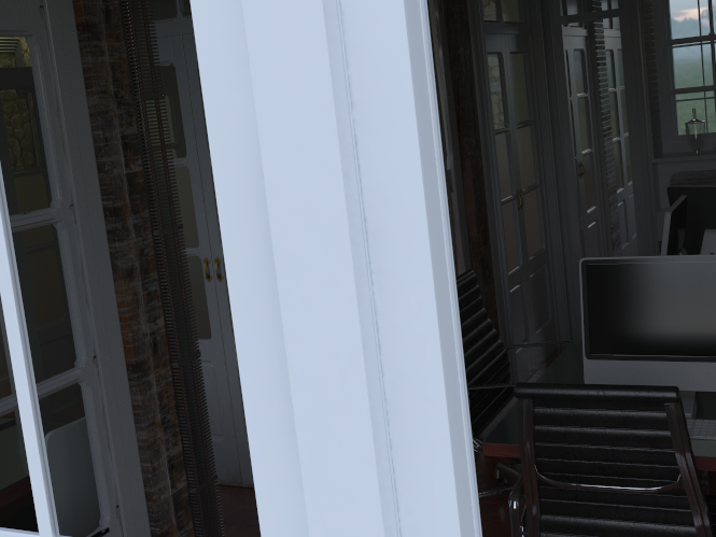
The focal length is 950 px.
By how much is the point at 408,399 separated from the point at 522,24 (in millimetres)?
5532

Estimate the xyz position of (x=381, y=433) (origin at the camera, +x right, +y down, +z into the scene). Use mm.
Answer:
(19, 126, 744)

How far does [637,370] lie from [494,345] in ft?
3.66

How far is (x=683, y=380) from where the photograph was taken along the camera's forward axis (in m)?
2.94

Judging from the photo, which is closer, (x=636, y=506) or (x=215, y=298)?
(x=636, y=506)

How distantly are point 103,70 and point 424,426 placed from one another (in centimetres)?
215

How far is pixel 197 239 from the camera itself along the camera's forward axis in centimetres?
456

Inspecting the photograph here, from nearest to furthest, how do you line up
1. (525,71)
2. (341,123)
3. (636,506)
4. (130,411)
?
(341,123), (636,506), (130,411), (525,71)

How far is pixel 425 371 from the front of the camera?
0.72 metres

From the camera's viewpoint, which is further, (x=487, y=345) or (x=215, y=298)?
(x=215, y=298)

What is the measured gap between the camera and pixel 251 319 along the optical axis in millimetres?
786

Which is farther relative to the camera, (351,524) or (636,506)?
(636,506)

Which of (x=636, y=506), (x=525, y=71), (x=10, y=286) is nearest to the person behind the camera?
(x=10, y=286)

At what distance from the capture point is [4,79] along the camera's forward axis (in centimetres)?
238

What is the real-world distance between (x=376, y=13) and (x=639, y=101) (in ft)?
18.6

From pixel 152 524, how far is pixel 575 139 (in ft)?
16.4

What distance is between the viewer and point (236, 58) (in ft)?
2.43

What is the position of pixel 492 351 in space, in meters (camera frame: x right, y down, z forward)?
(0.57, 0.35, 4.04)

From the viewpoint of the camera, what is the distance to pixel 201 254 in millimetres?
4549

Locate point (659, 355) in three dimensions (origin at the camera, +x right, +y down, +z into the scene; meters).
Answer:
(0.94, 0.27, 2.97)

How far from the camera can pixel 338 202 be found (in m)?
0.71

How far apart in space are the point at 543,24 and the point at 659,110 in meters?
0.98

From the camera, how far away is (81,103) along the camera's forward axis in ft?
8.44
